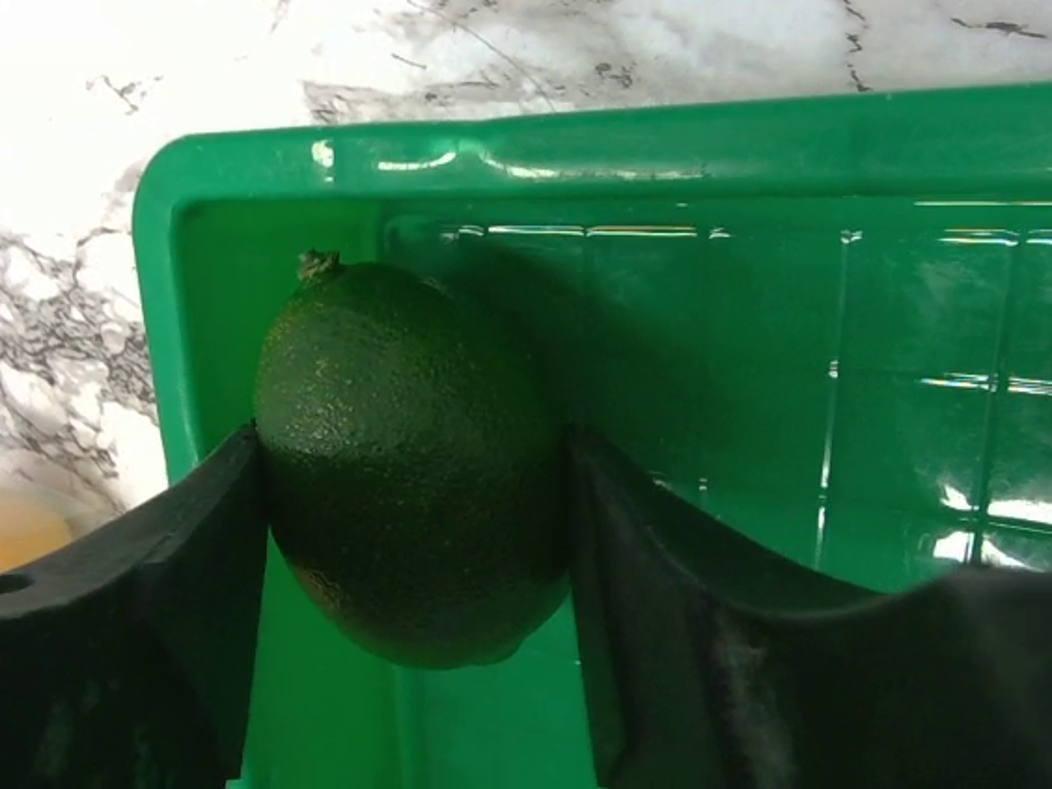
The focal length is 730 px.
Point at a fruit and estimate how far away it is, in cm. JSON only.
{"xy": [407, 420], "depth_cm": 12.0}
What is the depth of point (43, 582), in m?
0.072
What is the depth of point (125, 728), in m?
0.069
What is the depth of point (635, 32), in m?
0.149
